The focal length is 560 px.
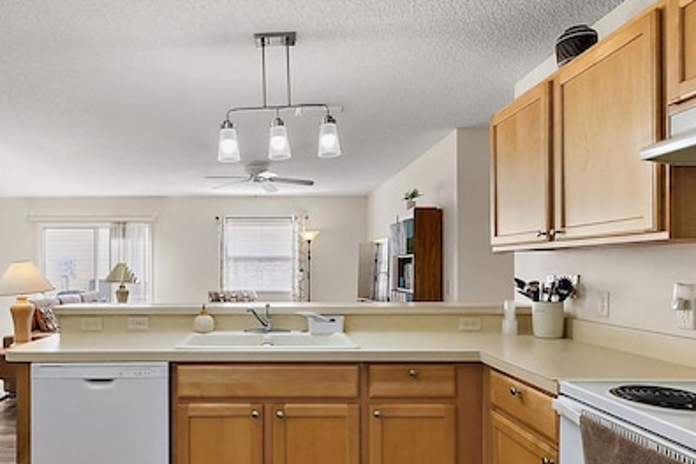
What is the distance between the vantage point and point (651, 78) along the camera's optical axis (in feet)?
6.26

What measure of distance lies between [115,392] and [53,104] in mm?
2282

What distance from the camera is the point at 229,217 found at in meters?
8.65

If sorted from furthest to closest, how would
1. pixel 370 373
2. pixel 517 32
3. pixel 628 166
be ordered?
1. pixel 517 32
2. pixel 370 373
3. pixel 628 166

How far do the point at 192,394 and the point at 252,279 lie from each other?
6472 millimetres

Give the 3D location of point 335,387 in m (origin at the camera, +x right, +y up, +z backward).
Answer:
(-0.06, -0.66, -2.40)

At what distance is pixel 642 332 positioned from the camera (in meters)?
2.40

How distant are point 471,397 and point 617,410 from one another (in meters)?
0.95

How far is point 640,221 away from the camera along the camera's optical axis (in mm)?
1930

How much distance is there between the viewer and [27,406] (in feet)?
7.31

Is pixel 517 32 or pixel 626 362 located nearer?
pixel 626 362

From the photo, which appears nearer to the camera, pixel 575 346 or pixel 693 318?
pixel 693 318

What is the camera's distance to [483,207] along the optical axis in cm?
483

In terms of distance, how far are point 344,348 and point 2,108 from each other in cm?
295

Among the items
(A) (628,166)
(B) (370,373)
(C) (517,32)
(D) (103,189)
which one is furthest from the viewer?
(D) (103,189)

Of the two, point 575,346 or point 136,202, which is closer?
point 575,346

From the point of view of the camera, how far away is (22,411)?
87.3 inches

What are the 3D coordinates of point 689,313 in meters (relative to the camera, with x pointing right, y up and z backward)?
(1.17, -0.29, -2.16)

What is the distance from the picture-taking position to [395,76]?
3442mm

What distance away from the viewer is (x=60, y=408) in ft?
7.31

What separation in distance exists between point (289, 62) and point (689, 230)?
6.72 feet

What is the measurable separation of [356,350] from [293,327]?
68 cm

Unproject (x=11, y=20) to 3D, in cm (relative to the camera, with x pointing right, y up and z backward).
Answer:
(-151, 95, -237)
